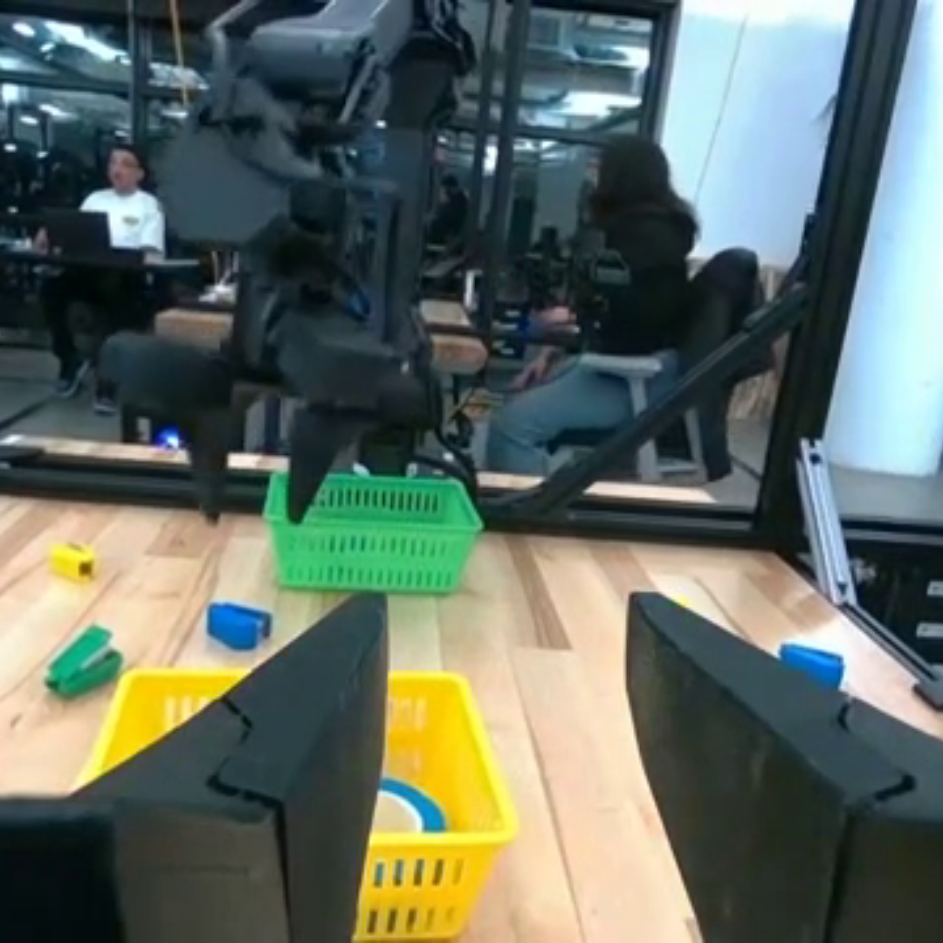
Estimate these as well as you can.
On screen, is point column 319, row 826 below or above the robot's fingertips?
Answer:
Below
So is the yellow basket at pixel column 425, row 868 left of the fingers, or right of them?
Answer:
Left
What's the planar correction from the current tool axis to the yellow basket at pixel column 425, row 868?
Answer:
14 millimetres left and 172 millimetres down
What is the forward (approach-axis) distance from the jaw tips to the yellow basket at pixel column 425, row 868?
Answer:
134 millimetres
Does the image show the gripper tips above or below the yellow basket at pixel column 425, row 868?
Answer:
Above
